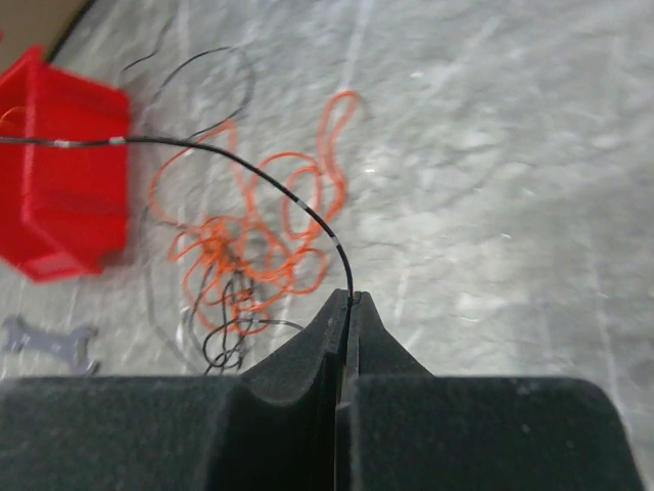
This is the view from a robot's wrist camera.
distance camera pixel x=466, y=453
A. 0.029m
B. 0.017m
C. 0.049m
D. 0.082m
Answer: A
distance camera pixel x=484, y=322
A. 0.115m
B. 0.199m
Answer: B
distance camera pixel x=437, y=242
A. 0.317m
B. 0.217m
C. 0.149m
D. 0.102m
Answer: B
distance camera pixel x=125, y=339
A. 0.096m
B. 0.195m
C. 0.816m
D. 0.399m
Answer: D
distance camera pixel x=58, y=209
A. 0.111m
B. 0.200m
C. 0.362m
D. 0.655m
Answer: C
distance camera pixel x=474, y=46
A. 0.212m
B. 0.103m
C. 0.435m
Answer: A
